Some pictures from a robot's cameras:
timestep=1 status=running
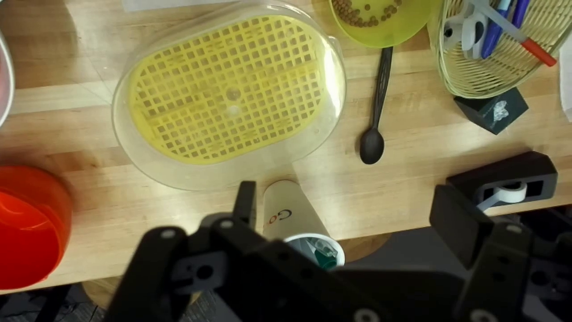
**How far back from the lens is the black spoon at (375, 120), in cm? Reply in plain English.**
That's 42.9 centimetres.

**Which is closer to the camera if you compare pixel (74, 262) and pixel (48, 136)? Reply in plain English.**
It looks like pixel (48, 136) is nearer.

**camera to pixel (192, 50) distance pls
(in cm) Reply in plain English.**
About 34.7 centimetres from the camera.

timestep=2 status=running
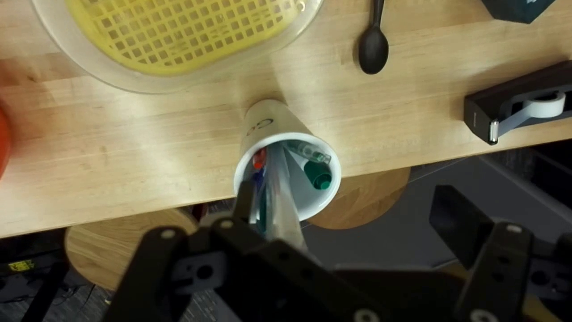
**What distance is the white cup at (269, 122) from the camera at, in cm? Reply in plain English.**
Estimated at 29.4 centimetres.

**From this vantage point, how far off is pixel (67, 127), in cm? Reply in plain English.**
It's roughly 35.6 centimetres from the lens.

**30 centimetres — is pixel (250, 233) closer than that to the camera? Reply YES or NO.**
YES

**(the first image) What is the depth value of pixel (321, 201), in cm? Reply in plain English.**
Maybe 48.2 centimetres.

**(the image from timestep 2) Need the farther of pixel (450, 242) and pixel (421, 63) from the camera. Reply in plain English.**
Probably pixel (421, 63).

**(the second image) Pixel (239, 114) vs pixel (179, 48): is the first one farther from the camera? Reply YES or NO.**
YES

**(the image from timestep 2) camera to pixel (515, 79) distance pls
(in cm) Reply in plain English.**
I'd say 41.0 centimetres.

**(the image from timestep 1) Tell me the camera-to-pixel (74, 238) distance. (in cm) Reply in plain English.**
It's roughly 44.5 centimetres from the lens.

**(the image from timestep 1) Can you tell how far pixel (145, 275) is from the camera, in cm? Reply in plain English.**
That's 8.9 centimetres.

